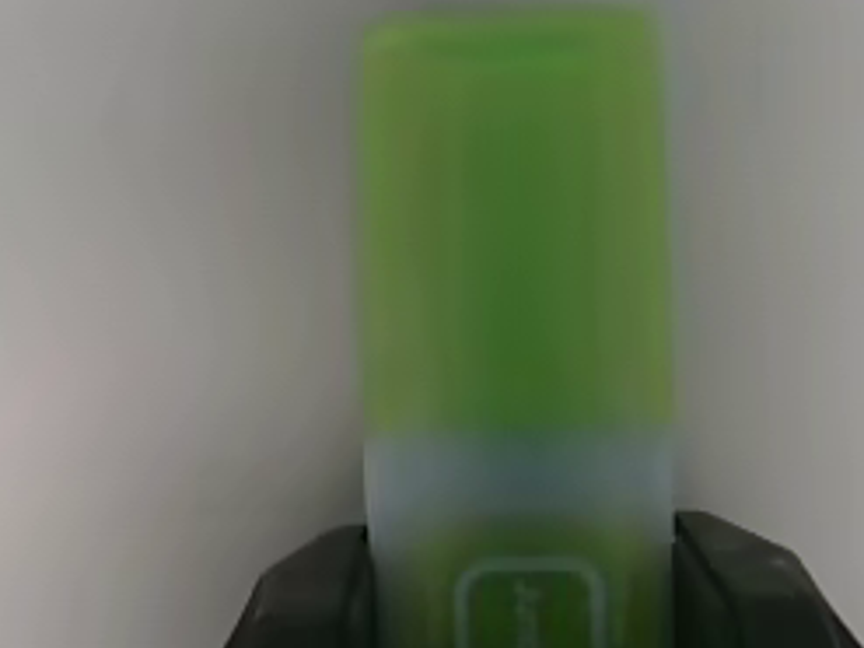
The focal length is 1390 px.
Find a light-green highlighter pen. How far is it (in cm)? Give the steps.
Position in the image: (515, 520)
Edges: (380, 569), (670, 562)
Span in pixels = sqrt((670 - 380)**2 + (569 - 562)**2) = 290 px
Physical span ~ 2.3 cm
Distance = focal length * physical span / span in pixels = 1390 * 2.3 / 290 = 11.0 cm
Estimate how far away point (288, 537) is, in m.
0.139
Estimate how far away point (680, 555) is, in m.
0.112
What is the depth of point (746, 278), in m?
0.132
